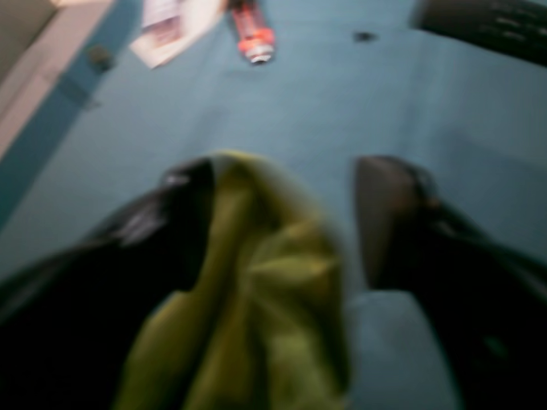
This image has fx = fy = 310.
Give an estimate of the distance between the point at [263, 111] and the point at [236, 64].
[A] 85 mm
[B] 148 mm
[A]
Identify whichever of the point at [263, 111] and the point at [459, 118] lies farther from the camera.
[A] the point at [459, 118]
[B] the point at [263, 111]
[B]
Camera distance of the point at [346, 103]?
[A] 281 mm
[B] 572 mm
[C] 138 mm
[D] 1162 mm
[A]
What depth does the camera see the point at [334, 228] at?
[A] 231 mm
[B] 120 mm
[A]
How far away does the point at [236, 64] sit from the point where this was shot?
[A] 354 mm
[B] 550 mm
[A]
